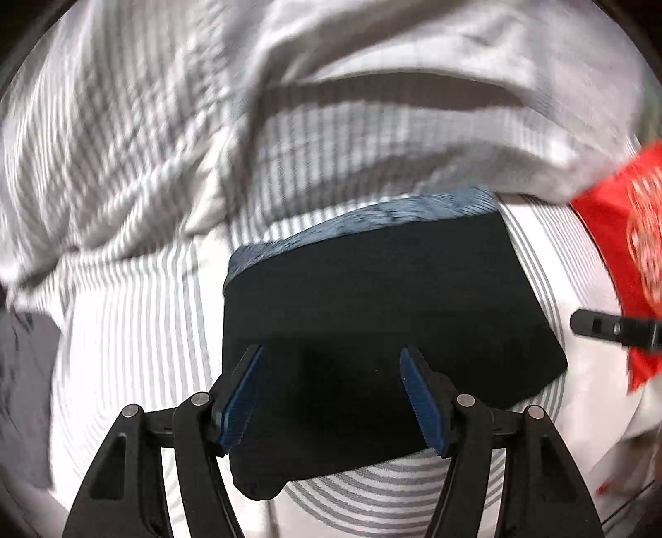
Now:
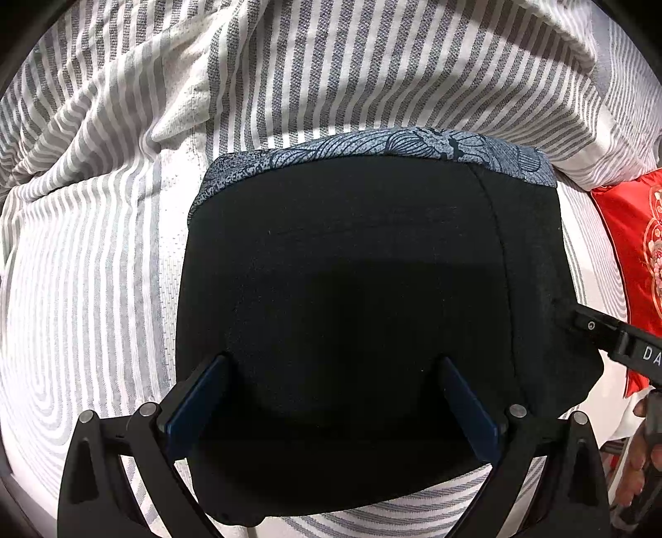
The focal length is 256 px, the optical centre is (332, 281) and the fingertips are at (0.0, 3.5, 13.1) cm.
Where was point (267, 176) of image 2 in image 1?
[271, 260]
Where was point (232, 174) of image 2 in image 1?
[249, 260]
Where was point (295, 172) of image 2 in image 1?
[285, 257]
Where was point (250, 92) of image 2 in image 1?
[252, 195]
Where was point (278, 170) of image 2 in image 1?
[277, 256]
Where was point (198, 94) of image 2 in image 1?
[215, 201]
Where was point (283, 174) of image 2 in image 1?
[278, 258]
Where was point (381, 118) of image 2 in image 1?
[353, 197]
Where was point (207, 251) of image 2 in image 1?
[239, 317]
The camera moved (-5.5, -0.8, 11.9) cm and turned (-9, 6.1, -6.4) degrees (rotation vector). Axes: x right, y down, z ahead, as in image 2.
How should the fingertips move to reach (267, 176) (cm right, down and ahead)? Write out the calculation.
Same point in image 1: (271, 260)
Lens distortion: too large to triangulate
Depth by eye ≈ 12.6 cm
Right of the camera ≈ -3.5 cm
Down from the camera ≈ -5.7 cm
Offset = (right, down, depth) − fingertips = (-3.5, -5.7, 12.6) − (0.0, 3.5, 13.1) = (-3.5, -9.2, -0.5) cm
Would the fingertips close on that exact spot? no
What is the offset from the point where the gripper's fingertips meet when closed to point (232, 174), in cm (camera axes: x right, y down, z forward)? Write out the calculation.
Same point in image 1: (249, 260)
Lens distortion: too large to triangulate
Depth by eye ≈ 13.2 cm
Right of the camera ≈ -5.9 cm
Down from the camera ≈ -6.3 cm
Offset = (right, down, depth) − fingertips = (-5.9, -6.3, 13.2) − (0.0, 3.5, 13.1) = (-5.9, -9.8, 0.1) cm
Would the fingertips close on that exact spot? no
